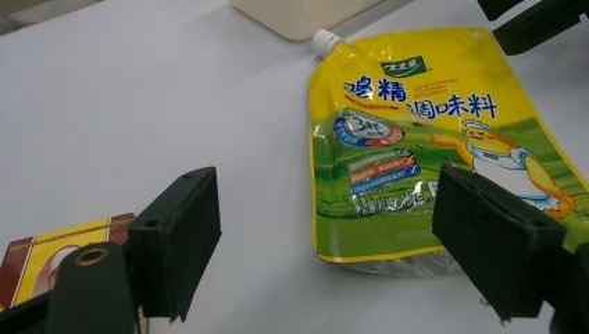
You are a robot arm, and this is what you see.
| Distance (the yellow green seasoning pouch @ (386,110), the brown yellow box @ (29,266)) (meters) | 0.21 |
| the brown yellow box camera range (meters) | 0.14 |
